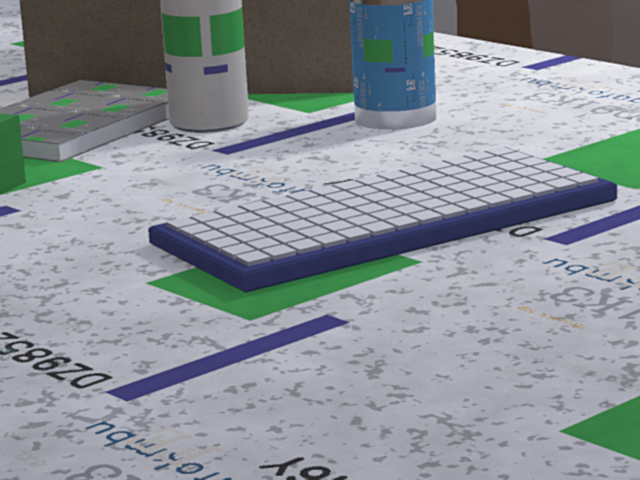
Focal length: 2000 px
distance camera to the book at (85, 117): 1.64 meters
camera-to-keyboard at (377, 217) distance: 1.34 meters
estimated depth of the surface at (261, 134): 1.62 meters
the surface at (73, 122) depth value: 1.63 meters
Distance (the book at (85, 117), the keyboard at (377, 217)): 0.39 meters
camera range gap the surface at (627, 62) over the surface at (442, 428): 0.99 meters
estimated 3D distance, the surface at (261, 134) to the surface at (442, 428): 0.63 meters
